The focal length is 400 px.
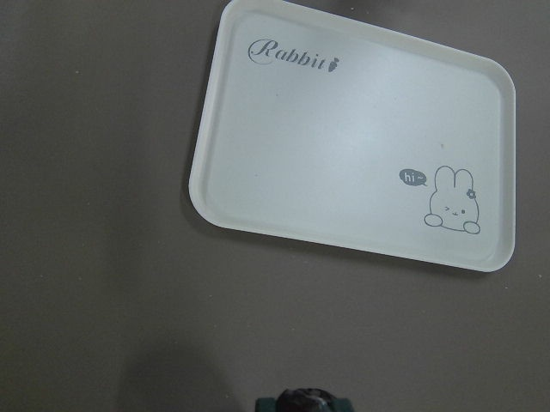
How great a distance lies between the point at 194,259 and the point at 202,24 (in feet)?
0.700

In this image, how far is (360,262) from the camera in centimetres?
35.4

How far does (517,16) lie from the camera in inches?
17.73

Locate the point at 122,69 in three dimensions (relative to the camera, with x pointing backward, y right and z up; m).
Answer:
(-0.340, -0.130, 0.118)

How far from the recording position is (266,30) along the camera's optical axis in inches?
14.80

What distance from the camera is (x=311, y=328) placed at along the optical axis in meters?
0.334

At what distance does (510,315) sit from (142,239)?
0.341 m

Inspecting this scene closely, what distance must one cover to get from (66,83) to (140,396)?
0.255 metres

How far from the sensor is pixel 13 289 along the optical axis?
0.958 feet

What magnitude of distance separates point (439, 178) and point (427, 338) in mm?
150

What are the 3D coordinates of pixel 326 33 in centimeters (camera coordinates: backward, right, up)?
(-38.9, 4.9, 17.0)

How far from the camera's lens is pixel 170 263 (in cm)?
31.9

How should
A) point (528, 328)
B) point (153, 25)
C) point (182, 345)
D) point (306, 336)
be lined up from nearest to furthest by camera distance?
1. point (182, 345)
2. point (306, 336)
3. point (153, 25)
4. point (528, 328)

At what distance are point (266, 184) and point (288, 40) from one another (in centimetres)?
14.4

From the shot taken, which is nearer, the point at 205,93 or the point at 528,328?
the point at 205,93

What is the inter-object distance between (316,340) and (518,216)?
0.242 metres

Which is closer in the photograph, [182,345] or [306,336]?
[182,345]

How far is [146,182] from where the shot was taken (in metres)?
0.327

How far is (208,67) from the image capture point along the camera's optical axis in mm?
358

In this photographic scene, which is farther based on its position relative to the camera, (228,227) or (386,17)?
(386,17)

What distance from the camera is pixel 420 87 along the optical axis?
0.402m

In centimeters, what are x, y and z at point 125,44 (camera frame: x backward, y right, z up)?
(-34.5, -12.9, 14.2)

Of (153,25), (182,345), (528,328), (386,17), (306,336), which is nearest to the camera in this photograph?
(182,345)
